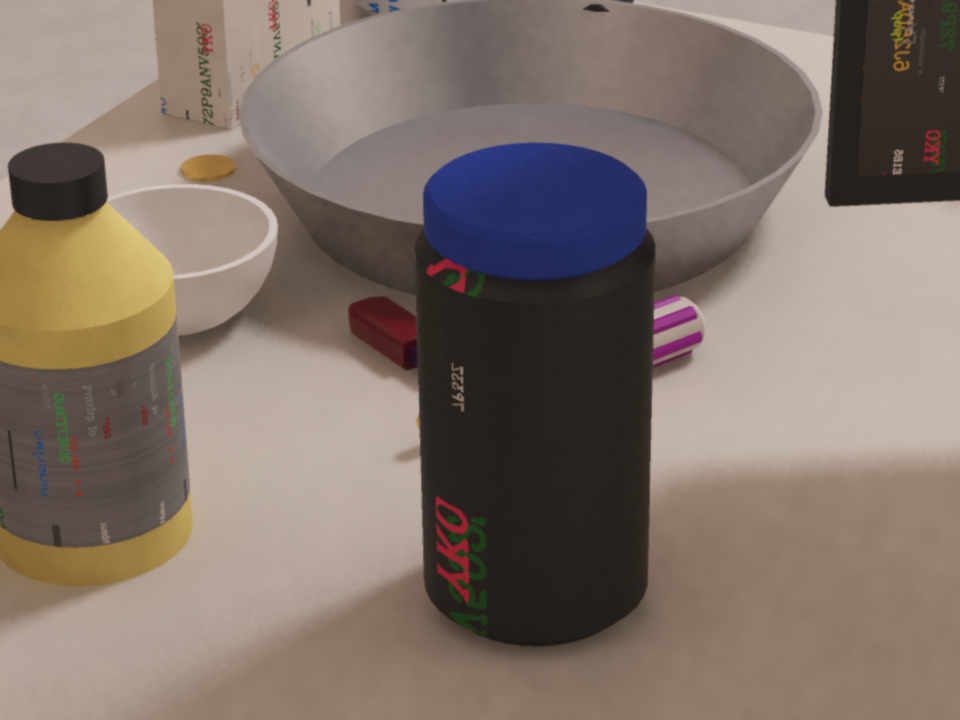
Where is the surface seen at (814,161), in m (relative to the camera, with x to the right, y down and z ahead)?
(0.145, -0.086, 1.127)

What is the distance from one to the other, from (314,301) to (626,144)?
0.187 meters

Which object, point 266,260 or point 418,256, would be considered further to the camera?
point 266,260

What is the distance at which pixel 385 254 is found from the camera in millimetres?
1007

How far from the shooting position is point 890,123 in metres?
0.881

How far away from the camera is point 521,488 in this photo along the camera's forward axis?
0.782 meters

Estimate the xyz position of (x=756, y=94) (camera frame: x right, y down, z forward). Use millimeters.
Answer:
(119, -114, 1120)

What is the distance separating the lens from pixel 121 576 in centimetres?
85.1

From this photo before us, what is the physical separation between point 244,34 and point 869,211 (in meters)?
0.288

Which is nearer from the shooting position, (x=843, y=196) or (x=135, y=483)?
(x=135, y=483)

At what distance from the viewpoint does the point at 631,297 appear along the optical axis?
765mm

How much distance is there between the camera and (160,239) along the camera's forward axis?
1.032m

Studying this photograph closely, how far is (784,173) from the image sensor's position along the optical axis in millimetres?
1017

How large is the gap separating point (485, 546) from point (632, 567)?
5.0 cm

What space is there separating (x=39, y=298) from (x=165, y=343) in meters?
0.046

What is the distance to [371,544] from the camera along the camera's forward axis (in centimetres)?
86.9

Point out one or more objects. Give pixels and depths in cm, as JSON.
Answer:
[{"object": "jar", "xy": [535, 391], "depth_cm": 76.5}, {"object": "pan", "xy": [529, 86], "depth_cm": 117.5}]

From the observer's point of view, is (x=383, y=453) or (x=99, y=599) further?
(x=383, y=453)
